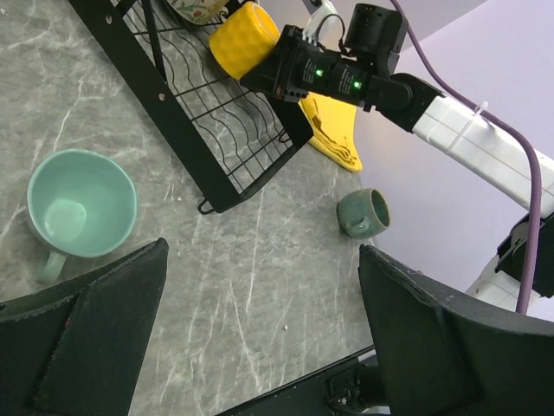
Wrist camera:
1. Should the end effector go left or right so it's aligned with the teal-glazed mug at pixel (81, 197)?
left
2. Which way is the dish rack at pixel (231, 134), left or right of the gripper jaws?
left
3. How far do I shift left or right to line up with the glossy yellow mug at pixel (245, 39)?
left 4 cm
4. Tell me how much farther the gripper must advance to line up with the glossy yellow mug at pixel (245, 39).
42 cm
5. How far does the arm still need to advance before the fingertips are even with the teal-glazed mug at pixel (81, 197)?
13 cm
6. How far forward must the end effector still travel before its fingertips draw level with the dish rack?
36 cm
